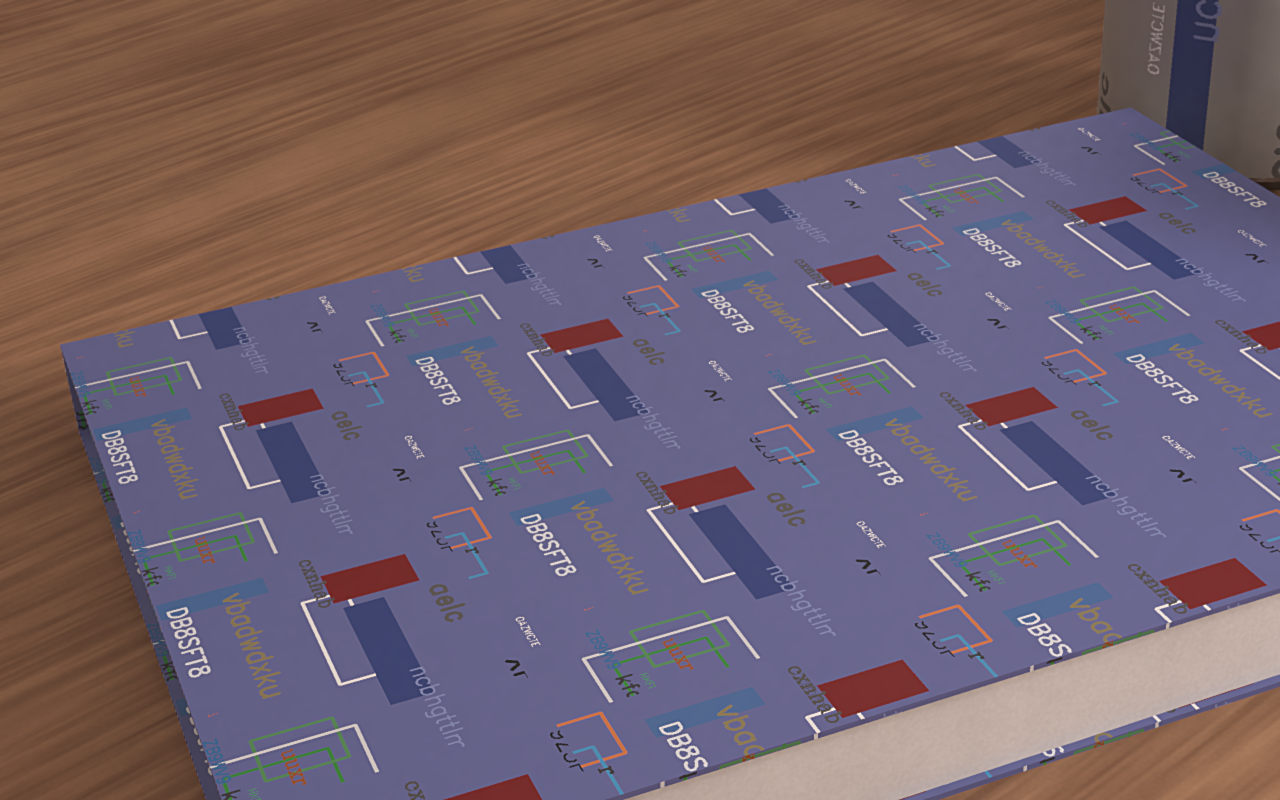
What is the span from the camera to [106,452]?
0.353 meters

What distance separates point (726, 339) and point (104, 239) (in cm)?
16.9

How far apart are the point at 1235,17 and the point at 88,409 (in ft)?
0.831

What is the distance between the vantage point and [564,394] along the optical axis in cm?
36.3

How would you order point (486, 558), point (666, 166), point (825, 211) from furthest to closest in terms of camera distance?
point (666, 166)
point (825, 211)
point (486, 558)

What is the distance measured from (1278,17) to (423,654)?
0.817 ft

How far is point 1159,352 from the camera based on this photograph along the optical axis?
0.367 meters

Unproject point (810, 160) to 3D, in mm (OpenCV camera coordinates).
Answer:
(41, -57, 491)

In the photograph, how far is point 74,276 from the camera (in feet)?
1.494

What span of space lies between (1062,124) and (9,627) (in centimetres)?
24.8

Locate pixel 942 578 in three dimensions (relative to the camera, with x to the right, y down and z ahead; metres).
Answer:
(0.046, 0.027, 0.311)

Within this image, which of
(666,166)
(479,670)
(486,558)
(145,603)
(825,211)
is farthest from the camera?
(666,166)

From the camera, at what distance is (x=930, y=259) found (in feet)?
1.317

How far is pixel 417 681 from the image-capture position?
11.64 inches

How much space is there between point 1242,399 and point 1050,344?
0.119 feet

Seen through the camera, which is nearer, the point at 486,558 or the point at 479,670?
the point at 479,670

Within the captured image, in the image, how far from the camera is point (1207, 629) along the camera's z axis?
306 millimetres

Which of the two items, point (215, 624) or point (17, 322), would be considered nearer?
point (215, 624)

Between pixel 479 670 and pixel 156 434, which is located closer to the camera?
pixel 479 670

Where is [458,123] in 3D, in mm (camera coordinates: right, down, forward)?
(-46, -70, 520)

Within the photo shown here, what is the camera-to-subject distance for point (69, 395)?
410mm

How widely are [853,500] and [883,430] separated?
0.072 ft

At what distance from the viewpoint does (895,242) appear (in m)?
0.408
